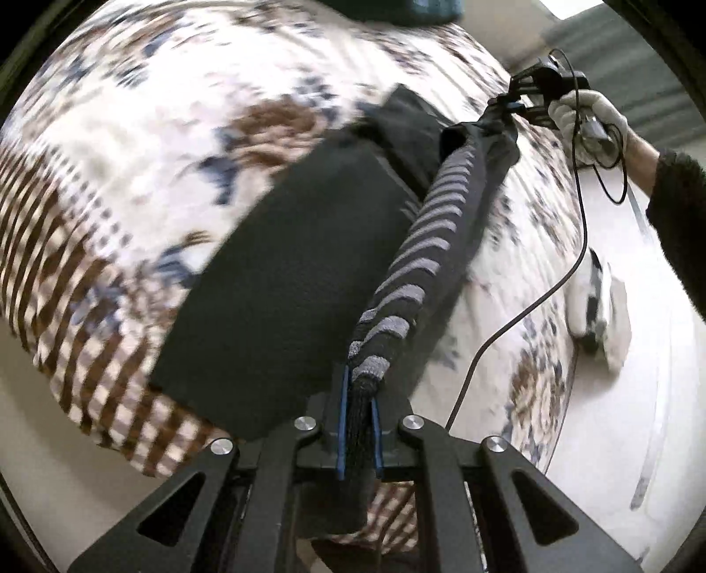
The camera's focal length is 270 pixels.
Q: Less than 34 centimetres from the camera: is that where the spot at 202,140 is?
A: Yes
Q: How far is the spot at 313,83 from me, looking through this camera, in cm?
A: Around 29.4 centimetres
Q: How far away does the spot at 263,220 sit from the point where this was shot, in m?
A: Around 0.235 metres
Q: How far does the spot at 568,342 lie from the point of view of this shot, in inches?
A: Around 22.2 inches
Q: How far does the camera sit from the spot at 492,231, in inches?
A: Around 16.9 inches
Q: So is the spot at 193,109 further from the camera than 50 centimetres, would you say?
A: No
